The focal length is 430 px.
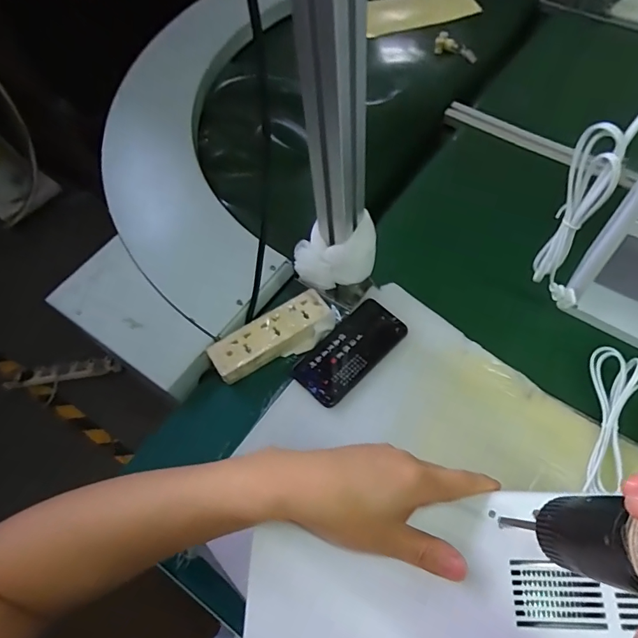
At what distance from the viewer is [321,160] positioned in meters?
0.434

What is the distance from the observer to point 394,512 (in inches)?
10.20

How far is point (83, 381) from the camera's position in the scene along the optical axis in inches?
58.39

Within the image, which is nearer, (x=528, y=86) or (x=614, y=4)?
(x=614, y=4)

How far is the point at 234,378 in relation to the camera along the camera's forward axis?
0.561 meters

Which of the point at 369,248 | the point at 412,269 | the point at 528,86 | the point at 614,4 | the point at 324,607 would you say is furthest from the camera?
the point at 528,86

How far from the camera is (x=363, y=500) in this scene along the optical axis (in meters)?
0.261

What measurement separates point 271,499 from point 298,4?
33.5 centimetres

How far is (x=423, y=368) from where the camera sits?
564 millimetres

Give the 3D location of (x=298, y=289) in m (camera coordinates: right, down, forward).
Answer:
(-0.029, -0.040, 0.661)

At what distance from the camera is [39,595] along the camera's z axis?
277 mm

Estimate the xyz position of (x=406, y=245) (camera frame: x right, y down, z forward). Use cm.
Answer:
(16.0, -12.7, 79.2)

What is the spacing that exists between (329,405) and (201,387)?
184mm

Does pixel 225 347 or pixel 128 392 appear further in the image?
pixel 128 392

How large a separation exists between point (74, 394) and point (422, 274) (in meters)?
1.270

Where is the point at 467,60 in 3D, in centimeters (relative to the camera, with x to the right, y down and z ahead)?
(29.3, -49.6, 89.6)

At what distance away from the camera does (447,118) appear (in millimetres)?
816

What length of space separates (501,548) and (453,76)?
2.984 ft

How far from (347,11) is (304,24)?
32 millimetres

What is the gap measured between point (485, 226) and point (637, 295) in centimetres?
26.5

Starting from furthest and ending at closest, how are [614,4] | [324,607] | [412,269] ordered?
[614,4]
[412,269]
[324,607]

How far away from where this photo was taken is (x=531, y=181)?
740mm

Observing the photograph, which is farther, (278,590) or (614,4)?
(614,4)
